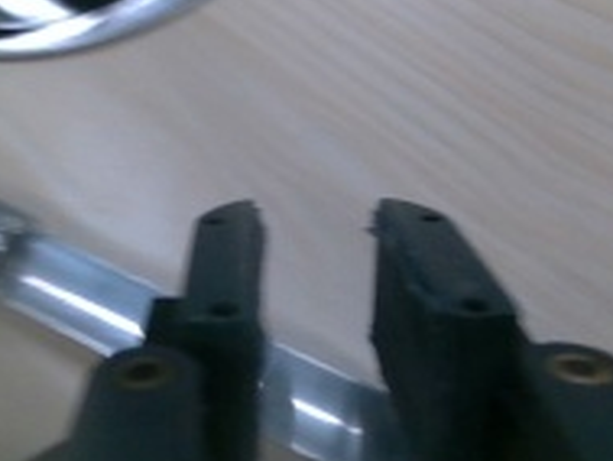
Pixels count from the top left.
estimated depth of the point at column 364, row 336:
0.150 m
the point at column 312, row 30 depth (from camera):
0.189 m
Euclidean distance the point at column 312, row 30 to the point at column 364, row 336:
0.086 m
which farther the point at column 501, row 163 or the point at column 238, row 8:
the point at column 238, row 8
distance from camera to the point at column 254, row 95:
0.179 m
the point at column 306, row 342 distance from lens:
0.149 m
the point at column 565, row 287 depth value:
0.153 m
